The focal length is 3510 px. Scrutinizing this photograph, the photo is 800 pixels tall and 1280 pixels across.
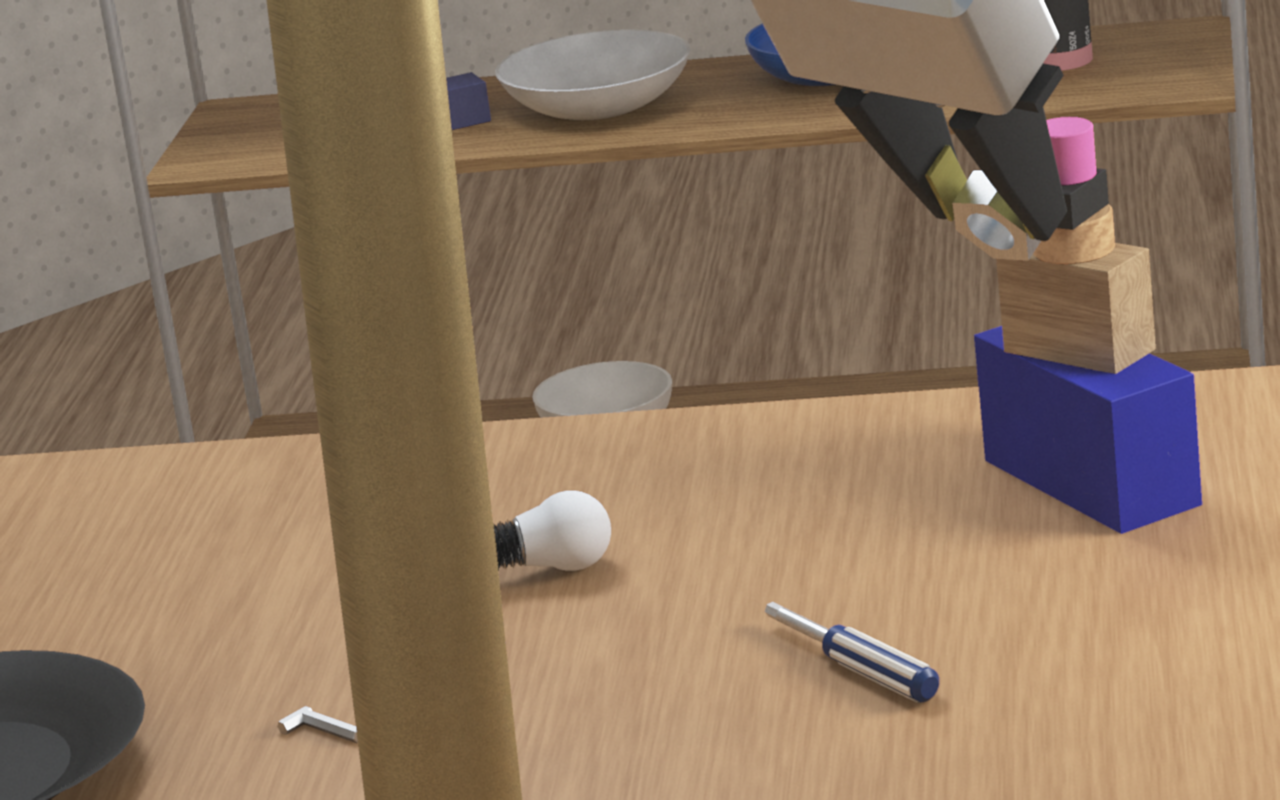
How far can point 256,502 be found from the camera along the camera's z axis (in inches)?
77.45

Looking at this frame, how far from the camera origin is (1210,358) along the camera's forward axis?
307.3 centimetres

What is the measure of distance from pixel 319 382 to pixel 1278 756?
0.616 meters

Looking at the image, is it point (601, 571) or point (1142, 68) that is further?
point (1142, 68)

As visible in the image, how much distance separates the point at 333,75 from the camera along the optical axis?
1065mm

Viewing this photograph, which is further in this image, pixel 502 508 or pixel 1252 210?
pixel 1252 210

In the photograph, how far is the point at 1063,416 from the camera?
1813mm

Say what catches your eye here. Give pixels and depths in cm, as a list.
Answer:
- hex key (318, 724): 169.7 cm
- bulb (555, 534): 181.1 cm

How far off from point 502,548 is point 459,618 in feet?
2.236

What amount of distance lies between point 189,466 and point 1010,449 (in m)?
0.484

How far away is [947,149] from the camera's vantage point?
134.8cm

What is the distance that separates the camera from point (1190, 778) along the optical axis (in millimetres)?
1556

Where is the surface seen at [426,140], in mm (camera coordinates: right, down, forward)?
(-66, -80, 1081)

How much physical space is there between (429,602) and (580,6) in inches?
150.38

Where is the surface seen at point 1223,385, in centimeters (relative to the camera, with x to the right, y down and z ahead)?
(32.5, -0.8, 195.7)

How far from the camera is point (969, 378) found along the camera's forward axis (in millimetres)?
3096

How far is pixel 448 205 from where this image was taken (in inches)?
43.10

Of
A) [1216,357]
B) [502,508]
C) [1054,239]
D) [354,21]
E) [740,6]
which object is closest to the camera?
[354,21]
